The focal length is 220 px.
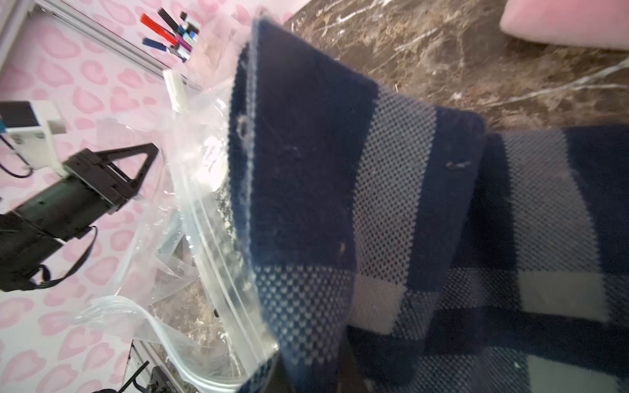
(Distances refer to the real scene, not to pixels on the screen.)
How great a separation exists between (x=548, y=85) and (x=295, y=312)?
0.813 feet

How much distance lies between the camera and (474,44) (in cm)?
21.6

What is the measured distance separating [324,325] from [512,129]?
0.714 ft

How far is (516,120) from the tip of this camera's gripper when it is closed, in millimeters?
219

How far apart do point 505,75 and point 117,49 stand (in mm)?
890

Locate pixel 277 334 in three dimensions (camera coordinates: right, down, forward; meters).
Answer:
(-0.010, 0.038, 0.065)

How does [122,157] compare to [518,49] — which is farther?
[122,157]

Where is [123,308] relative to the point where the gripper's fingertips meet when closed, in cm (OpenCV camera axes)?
(-20.8, 6.4, 14.6)

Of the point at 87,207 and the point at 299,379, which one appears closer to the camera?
the point at 299,379

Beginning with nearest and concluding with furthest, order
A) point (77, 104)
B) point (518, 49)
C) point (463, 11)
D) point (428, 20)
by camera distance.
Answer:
point (518, 49) → point (463, 11) → point (428, 20) → point (77, 104)

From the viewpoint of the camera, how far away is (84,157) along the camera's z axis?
25.6cm

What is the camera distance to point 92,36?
1.930ft

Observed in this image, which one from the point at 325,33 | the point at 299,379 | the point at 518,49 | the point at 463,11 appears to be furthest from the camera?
the point at 325,33

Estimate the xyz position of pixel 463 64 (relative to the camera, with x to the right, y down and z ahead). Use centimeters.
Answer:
(15.0, -12.4, 21.9)

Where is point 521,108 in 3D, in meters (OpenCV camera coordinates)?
(0.173, -0.068, 0.181)

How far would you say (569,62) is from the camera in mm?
169

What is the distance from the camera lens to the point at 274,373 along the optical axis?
2.41 inches

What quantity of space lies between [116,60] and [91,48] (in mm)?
53

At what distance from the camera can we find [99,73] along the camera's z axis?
0.611 metres

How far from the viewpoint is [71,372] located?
555 mm

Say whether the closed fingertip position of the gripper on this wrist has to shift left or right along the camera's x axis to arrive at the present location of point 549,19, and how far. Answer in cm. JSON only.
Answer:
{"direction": "right", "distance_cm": 16.5}

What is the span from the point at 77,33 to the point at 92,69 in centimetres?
8.1

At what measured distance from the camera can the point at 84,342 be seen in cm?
57.4

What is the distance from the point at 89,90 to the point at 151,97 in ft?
0.467

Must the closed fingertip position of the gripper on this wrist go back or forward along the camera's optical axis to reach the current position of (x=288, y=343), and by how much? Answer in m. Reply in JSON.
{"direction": "back", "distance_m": 0.032}

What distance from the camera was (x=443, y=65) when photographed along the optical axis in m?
0.230

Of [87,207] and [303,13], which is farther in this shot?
[303,13]
